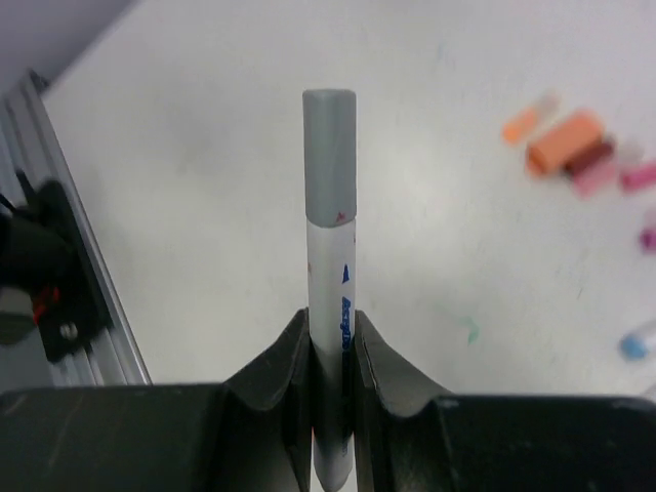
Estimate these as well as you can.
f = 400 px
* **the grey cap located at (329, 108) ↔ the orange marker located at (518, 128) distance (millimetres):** 254
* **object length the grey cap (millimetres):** 30
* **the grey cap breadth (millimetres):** 11
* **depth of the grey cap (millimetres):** 85
